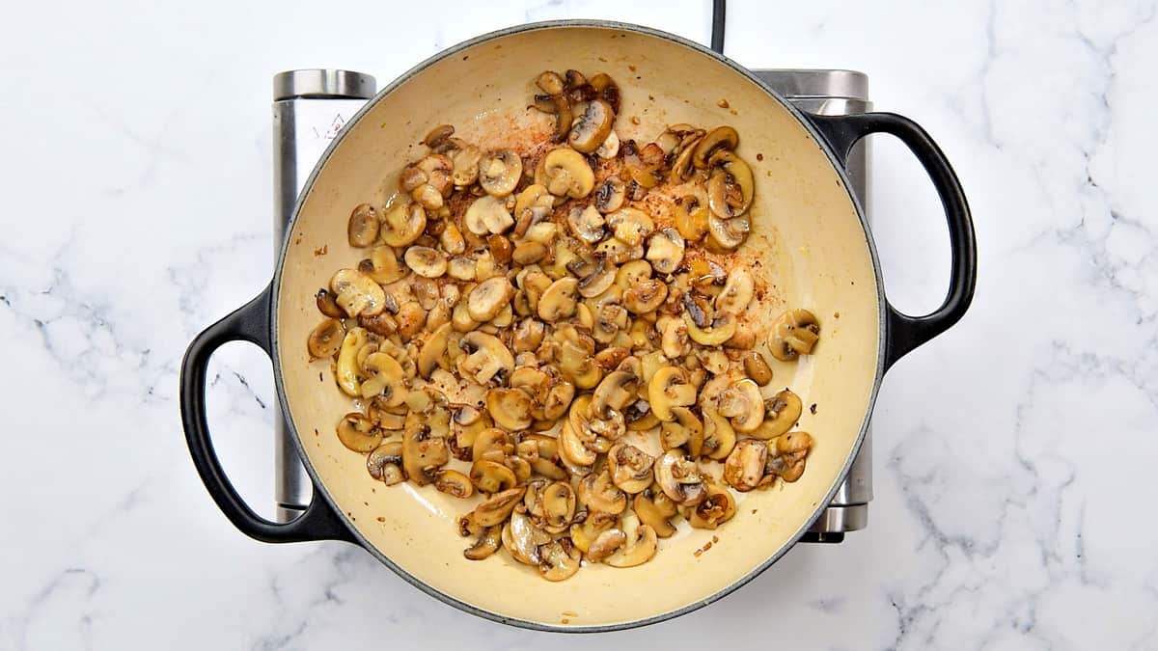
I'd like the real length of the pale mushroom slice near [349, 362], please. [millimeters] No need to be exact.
35 millimetres
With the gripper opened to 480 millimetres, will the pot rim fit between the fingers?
yes
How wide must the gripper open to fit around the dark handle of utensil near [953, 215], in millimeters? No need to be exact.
61 millimetres
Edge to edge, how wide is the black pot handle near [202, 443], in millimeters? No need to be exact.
60 millimetres
